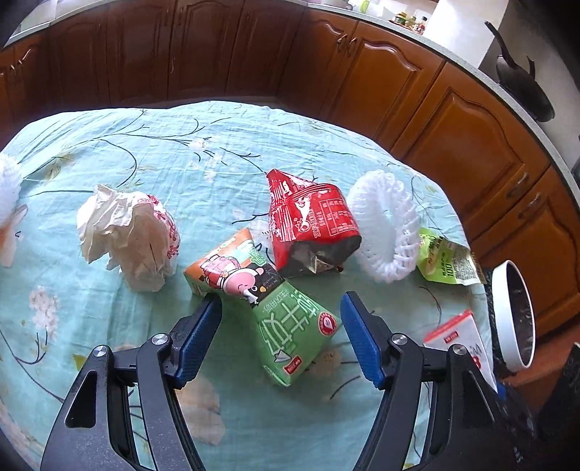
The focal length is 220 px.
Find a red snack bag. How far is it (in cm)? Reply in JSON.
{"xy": [311, 225], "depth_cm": 12.9}
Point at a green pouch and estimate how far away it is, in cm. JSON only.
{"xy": [446, 261], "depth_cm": 18.8}
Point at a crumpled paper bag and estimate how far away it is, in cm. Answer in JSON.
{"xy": [127, 232], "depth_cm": 8.7}
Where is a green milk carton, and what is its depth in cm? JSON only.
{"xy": [268, 308], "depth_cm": 9.9}
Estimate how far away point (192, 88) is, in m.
1.010
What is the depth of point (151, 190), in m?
0.166
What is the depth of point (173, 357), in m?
0.067
